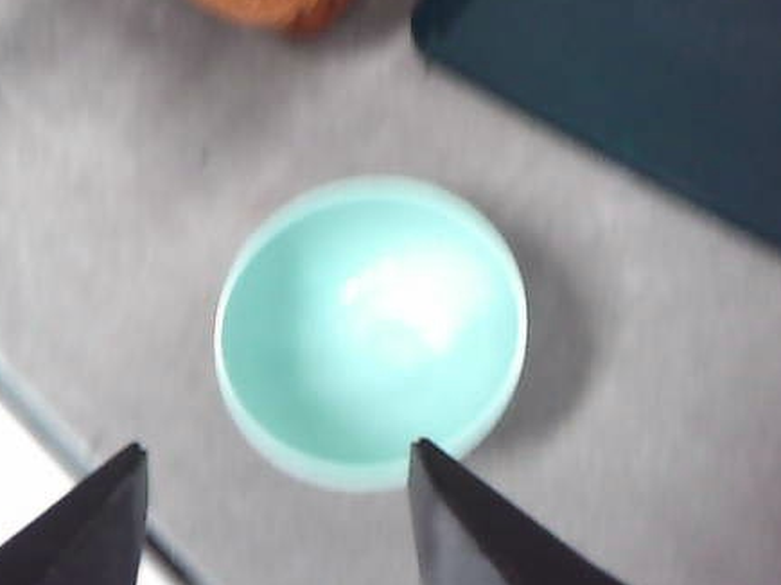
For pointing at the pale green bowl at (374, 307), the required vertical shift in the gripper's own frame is down.
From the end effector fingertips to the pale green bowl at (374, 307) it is 9.6 inches.
